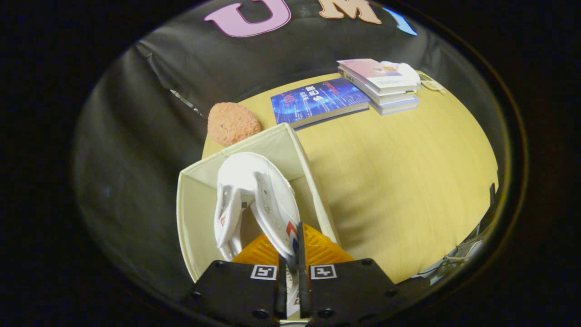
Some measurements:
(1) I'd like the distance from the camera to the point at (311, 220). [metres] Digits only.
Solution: 0.263
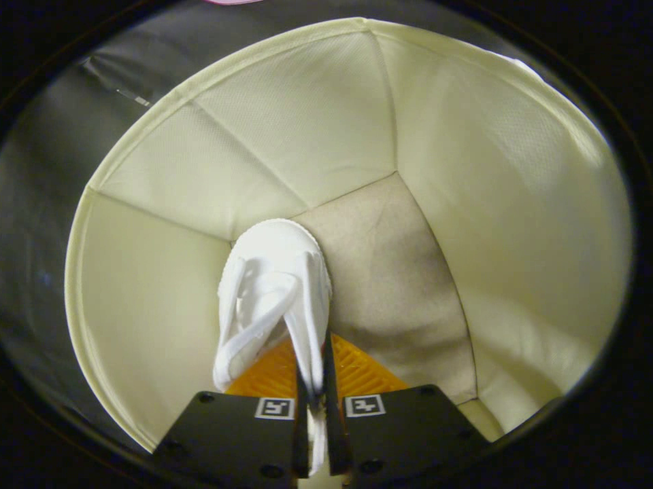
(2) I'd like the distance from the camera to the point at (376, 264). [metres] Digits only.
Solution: 0.180
